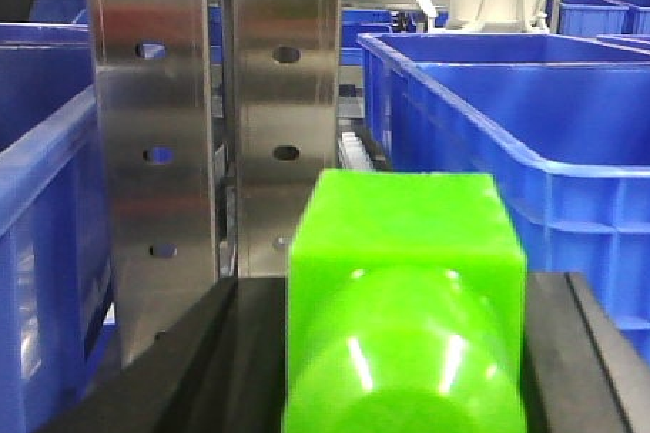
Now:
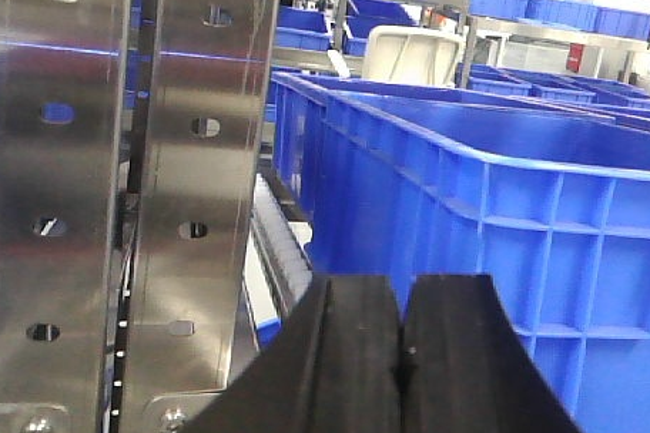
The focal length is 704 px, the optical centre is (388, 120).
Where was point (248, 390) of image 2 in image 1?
on the gripper
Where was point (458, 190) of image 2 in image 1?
[526, 191]
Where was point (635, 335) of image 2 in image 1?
out of view
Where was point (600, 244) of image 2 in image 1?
out of view
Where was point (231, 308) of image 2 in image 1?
hidden
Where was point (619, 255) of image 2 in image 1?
out of view
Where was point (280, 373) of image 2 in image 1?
on the gripper
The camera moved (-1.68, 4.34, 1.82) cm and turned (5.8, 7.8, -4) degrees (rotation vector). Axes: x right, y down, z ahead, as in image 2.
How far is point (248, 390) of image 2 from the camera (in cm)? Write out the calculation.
Same point in image 1: it moves with the camera, so can't triangulate
Depth by eye ~ 8.1 cm
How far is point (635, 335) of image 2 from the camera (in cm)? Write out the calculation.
Same point in image 1: out of view, so can't triangulate
Depth by eye ~ 34.5 cm
